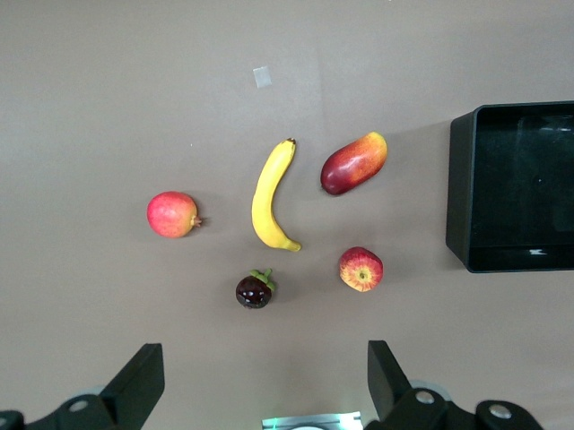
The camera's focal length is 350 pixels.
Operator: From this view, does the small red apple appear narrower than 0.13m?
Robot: yep
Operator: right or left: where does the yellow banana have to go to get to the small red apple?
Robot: right
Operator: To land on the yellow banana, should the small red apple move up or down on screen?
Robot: up
